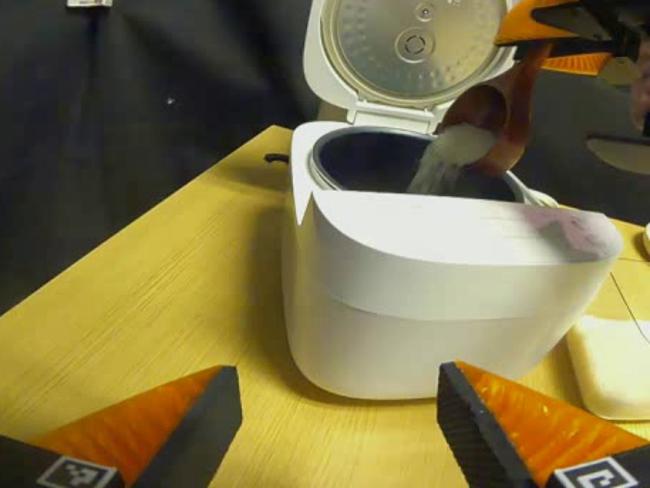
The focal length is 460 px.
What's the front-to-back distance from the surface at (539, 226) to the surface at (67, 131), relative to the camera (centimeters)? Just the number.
49.7
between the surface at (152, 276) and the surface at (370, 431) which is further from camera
surface at (152, 276)
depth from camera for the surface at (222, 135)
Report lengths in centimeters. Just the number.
87.0
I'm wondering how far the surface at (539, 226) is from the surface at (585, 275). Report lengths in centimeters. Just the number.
4.7
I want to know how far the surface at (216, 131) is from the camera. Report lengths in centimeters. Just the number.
86.3
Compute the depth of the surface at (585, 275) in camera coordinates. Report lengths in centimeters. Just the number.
25.0
